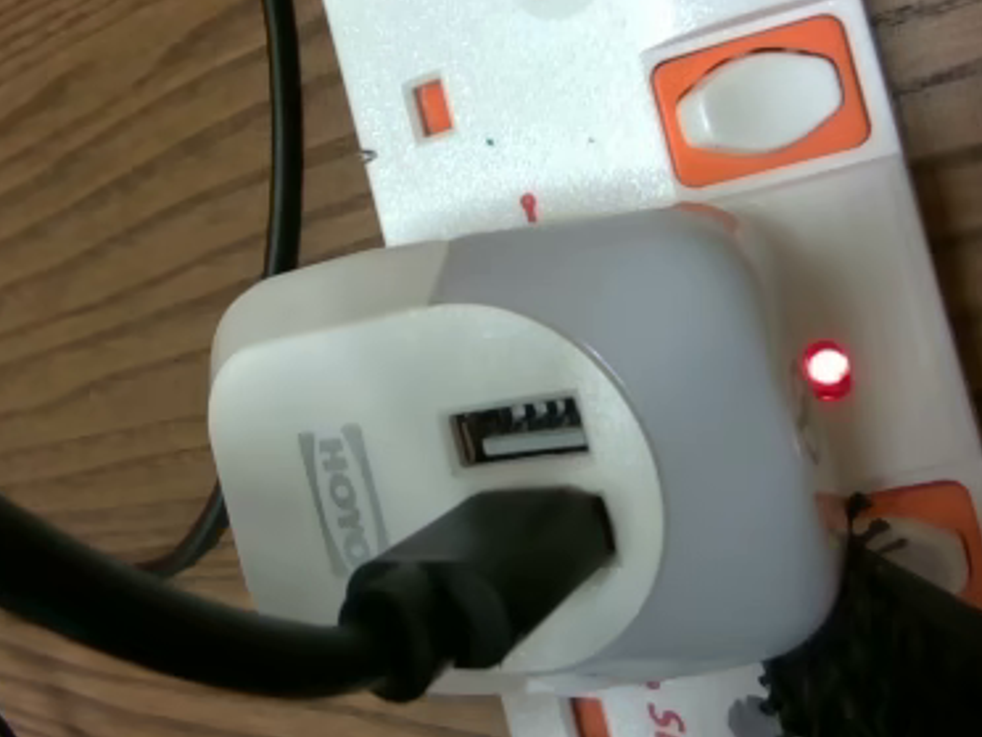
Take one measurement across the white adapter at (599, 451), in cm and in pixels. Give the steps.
True span ≈ 6.2 cm
Edges: (230, 508), (809, 420)
Apparent span = √((809 − 230)² + (508 − 420)²) = 586 px
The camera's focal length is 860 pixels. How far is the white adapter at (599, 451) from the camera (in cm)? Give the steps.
Depth = focal length × true span ÷ apparent span = 860 × 6.2 ÷ 586 = 9.1 cm
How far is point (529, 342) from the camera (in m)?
0.08
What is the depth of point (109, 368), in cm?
19.7
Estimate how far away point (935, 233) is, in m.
0.11
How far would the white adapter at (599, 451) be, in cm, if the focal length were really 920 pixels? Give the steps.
Depth = focal length × true span ÷ apparent span = 920 × 6.2 ÷ 586 = 9.7 cm
